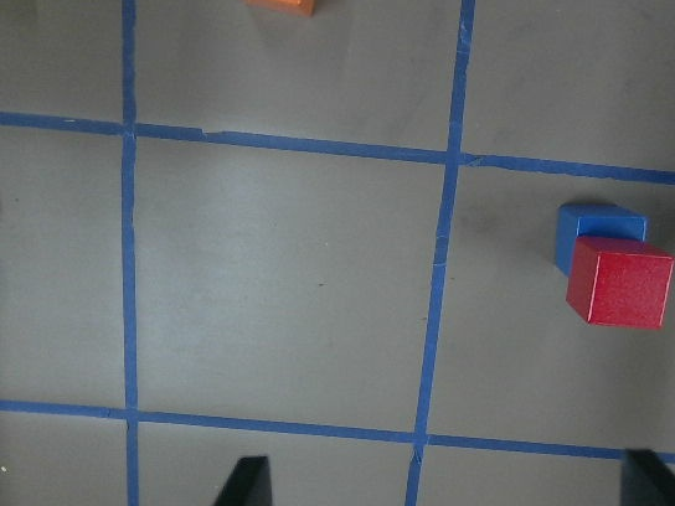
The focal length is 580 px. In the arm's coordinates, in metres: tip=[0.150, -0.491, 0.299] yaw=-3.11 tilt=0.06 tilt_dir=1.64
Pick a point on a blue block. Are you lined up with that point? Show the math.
Blue block: at (577, 220)
Going straight down, the gripper lands at: (414, 266)
Offset right in the picture ≈ 0.113 m
Offset up in the picture ≈ 0.039 m
Picture right, in the arm's axes = (cos(yaw), sin(yaw)) = (cos(-3.11), sin(-3.11)) = (-1.000, -0.032)
Picture up, in the arm's axes = (-sin(yaw), cos(yaw)) = (0.032, -1.000)
Move = offset right × picture right + offset up × picture up = 0.113 × (-1.000, -0.032) + 0.039 × (0.032, -1.000) = (-0.112, -0.043) m
Goal = tip + move = (0.150, -0.491) + (-0.112, -0.043) = (0.038, -0.534) m
Length of the move = √((-0.112)² + (-0.043)²) = 0.120 m
Lined up (within 0.02 m)? 0.120 ≥ 0.02, so no
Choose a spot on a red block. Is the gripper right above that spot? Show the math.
Red block: at (618, 282)
Going straight down, the gripper lands at: (414, 266)
Offset right in the picture ≈ 0.125 m
Offset up in the picture ≈ 0.005 m (measured in the arm's xy plane; from this camera angle, the point appears below the landing spot)
Picture right, in the arm's axes = (cos(yaw), sin(yaw)) = (cos(-3.11), sin(-3.11)) = (-1.000, -0.032)
Picture up, in the arm's axes = (-sin(yaw), cos(yaw)) = (0.032, -1.000)
Move = offset right × picture right + offset up × picture up = 0.125 × (-1.000, -0.032) + 0.005 × (0.032, -1.000) = (-0.125, -0.009) m
Goal = tip + move = (0.150, -0.491) + (-0.125, -0.009) = (0.025, -0.500) m
Length of the move = √((-0.125)² + (-0.009)²) = 0.125 m
Lined up (within 0.02 m)? 0.125 ≥ 0.02, so no
